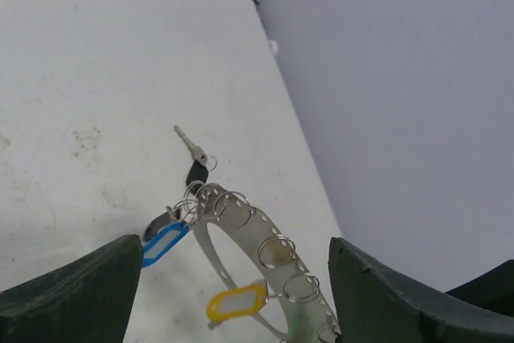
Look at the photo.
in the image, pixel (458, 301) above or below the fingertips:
below
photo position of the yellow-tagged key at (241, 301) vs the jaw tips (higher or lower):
lower
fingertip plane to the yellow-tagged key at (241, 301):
0.022 metres
